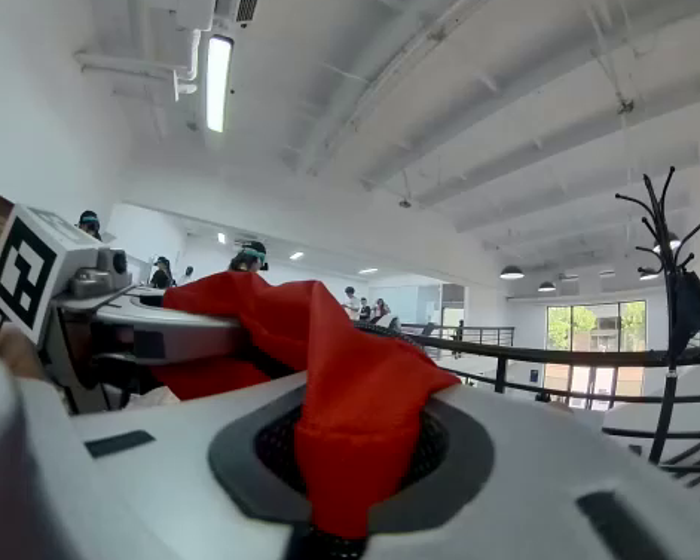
- direct distance the surface at (384, 54)–the surface at (448, 290): 6.57 m.
- direct distance the surface at (268, 171)–the surface at (504, 143): 3.87 m.
- direct distance the surface at (485, 176)–the surface at (354, 86): 2.85 m.
- farthest of the surface at (504, 143) and the surface at (485, 176): The surface at (485, 176).
- the surface at (384, 54) camera depth: 1.52 m.
